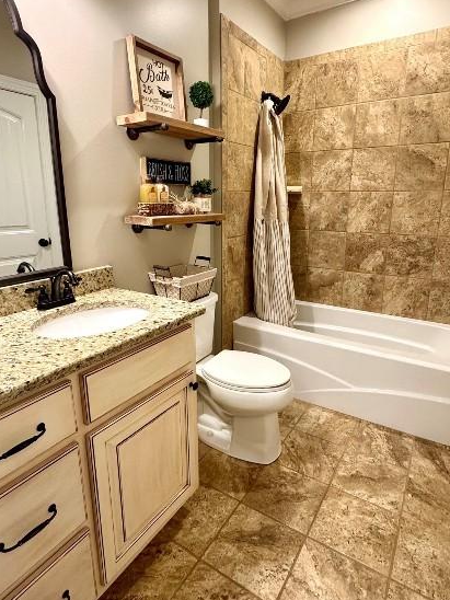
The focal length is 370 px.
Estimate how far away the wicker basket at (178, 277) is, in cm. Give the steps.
Edge pixels: (148, 279), (217, 270)
Physical size ~ 34.9 cm
Size in pixels = sqrt((217 - 148)**2 + (279 - 270)**2) = 70 px
Depth = focal length * physical size / size in pixels = 370 * 34.9 / 70 = 184.5 cm
